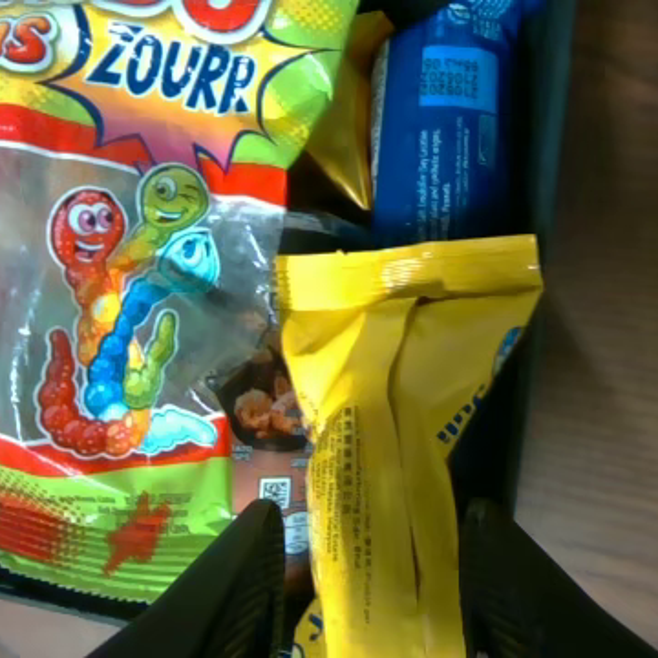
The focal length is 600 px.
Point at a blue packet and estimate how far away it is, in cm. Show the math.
Position in the image: (441, 79)
Opposite edges: (374, 120), (507, 124)
Span in the image = √((507 - 374)² + (124 - 120)²) = 133 px
Physical span ≈ 3.7 cm
Distance from the camera = focal length × physical span / span in the image = 600 × 3.7 / 133 = 16.7 cm
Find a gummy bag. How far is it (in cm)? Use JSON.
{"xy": [24, 428], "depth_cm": 13.2}
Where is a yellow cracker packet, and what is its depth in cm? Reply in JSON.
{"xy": [426, 293], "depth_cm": 13.0}
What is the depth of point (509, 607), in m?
0.063
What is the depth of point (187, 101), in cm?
14.0
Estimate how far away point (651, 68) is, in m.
0.196
